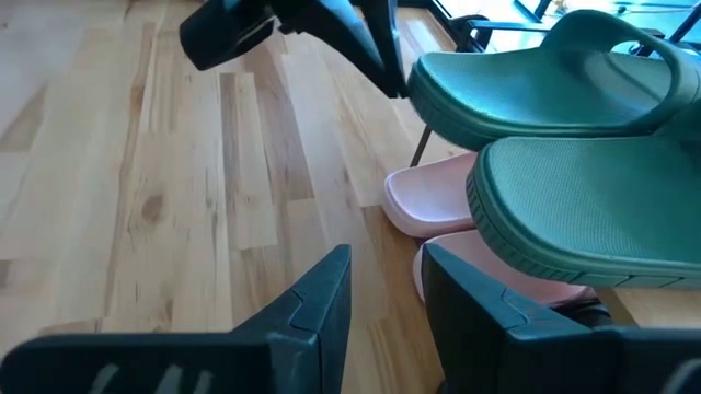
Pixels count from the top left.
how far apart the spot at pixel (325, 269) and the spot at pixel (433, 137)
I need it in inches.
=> 15.9 in
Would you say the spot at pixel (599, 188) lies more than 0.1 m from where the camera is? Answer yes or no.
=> yes
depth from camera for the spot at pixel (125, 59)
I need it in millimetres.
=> 463 mm
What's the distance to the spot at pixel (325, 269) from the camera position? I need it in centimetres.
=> 8.5 cm
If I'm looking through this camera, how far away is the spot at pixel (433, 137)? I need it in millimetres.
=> 463 mm
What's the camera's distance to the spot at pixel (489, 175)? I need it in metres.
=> 0.178 m
